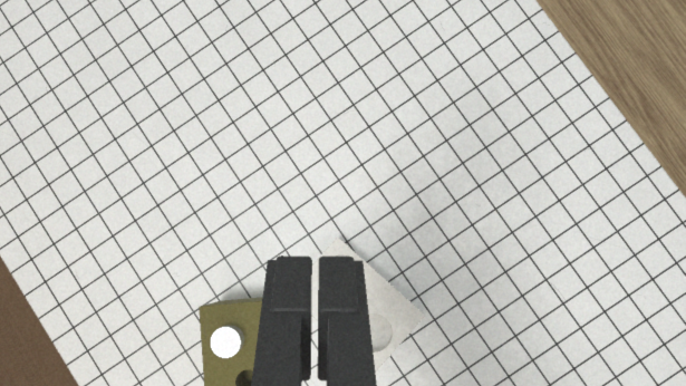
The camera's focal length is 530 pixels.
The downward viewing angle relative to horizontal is 82 deg.
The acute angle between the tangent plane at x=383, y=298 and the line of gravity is 90 deg.
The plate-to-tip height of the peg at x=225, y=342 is 13 mm.
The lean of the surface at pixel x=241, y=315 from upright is 90 deg.
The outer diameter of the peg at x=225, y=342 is 21 mm.
